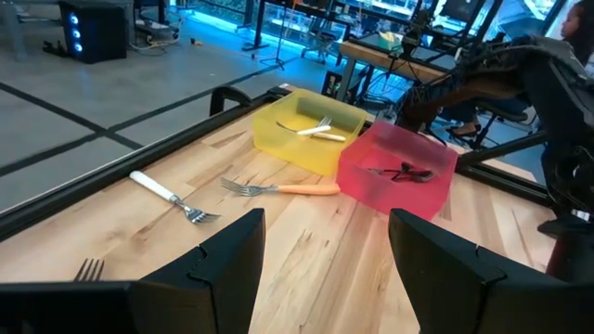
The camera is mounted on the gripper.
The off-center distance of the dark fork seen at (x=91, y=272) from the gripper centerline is 23 cm left.
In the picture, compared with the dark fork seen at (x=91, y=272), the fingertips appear higher.
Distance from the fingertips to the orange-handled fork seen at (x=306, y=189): 39 cm.
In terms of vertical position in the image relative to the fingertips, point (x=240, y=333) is further down.
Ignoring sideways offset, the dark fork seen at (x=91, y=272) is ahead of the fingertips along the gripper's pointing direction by 16 cm.
